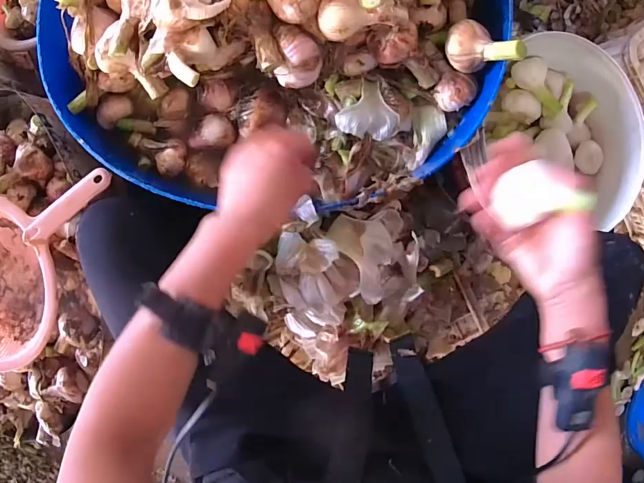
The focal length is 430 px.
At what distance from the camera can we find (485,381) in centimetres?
44.6

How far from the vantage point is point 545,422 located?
304 mm

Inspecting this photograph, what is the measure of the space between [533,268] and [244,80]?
15.33 inches

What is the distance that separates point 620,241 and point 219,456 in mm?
536

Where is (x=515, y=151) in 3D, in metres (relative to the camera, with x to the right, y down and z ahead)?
(0.148, -0.067, 0.296)

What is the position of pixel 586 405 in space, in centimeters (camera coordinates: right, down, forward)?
(19.7, 12.9, 25.9)

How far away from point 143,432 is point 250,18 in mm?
389

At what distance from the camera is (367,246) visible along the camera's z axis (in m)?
0.520

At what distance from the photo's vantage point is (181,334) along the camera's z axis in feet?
1.008

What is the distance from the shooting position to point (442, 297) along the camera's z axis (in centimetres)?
63.2

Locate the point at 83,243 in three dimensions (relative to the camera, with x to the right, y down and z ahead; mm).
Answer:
(-264, 7, 420)

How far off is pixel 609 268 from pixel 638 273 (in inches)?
2.01

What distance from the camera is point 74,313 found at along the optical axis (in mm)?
526

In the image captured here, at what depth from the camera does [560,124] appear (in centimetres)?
59.5

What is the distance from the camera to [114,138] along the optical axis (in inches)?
19.60

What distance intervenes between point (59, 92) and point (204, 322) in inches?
14.78

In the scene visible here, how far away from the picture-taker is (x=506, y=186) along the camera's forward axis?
29.5 centimetres
